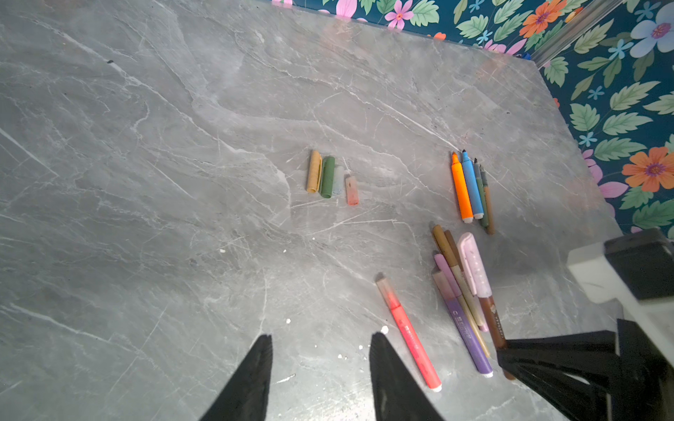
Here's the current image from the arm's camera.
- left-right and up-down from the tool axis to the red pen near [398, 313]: 0.10 metres to the right, 0.15 metres down
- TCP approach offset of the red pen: 0.15 metres
